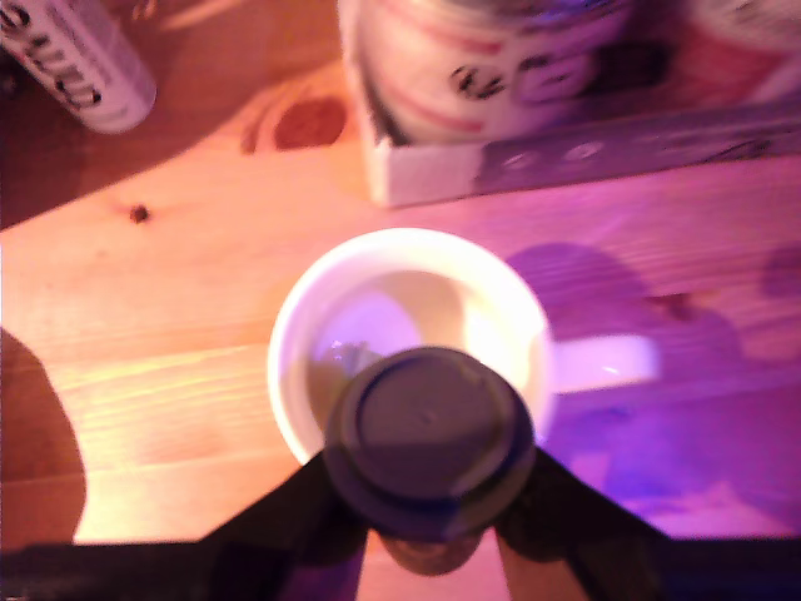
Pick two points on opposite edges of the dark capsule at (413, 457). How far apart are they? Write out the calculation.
Physical size ≈ 2.9 cm
Opposite edges: (358, 513), (497, 374)
Apparent size = √((497 - 358)² + (513 - 374)²) = 197 px
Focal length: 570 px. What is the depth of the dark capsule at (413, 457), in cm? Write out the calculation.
Depth = focal length × physical size / apparent size = 570 × 2.9 / 197 = 8.4 cm
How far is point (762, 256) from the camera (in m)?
0.26
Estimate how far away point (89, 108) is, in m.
0.26
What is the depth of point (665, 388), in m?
0.25
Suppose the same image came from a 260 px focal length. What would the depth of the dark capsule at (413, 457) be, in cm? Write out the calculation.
Depth = focal length × physical size / apparent size = 260 × 2.9 / 197 = 3.8 cm
